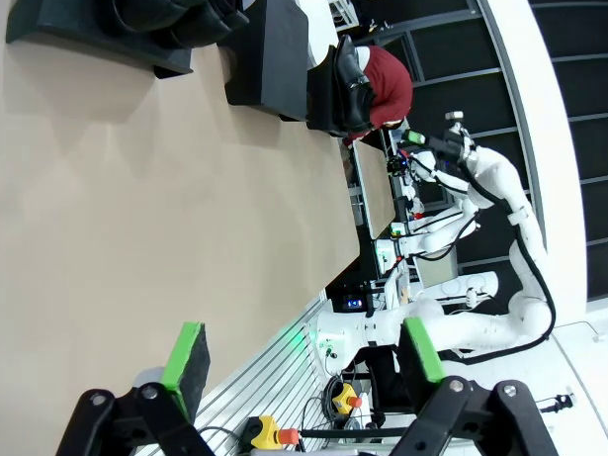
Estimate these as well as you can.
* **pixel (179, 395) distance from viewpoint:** 10 cm
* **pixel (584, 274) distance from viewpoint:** 363 cm
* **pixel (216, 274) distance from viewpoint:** 48 cm
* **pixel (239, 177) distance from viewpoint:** 58 cm
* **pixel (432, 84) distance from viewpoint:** 427 cm
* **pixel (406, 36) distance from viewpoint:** 426 cm
